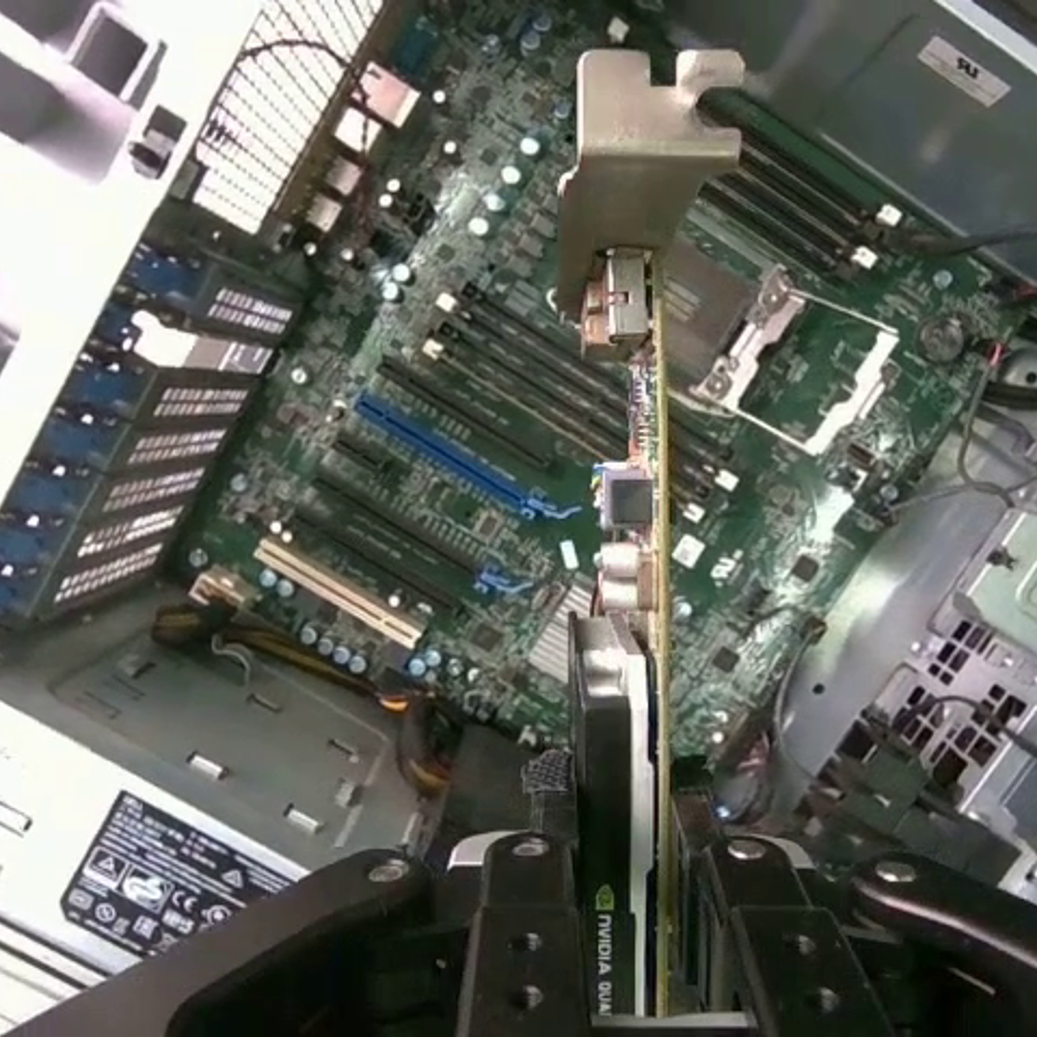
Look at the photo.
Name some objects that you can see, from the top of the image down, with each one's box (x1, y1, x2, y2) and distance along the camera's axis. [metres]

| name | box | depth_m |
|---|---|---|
| green motherboard | [179, 0, 1022, 754] | 0.396 |
| black cable | [149, 601, 398, 709] | 0.341 |
| black cable | [395, 693, 449, 797] | 0.349 |

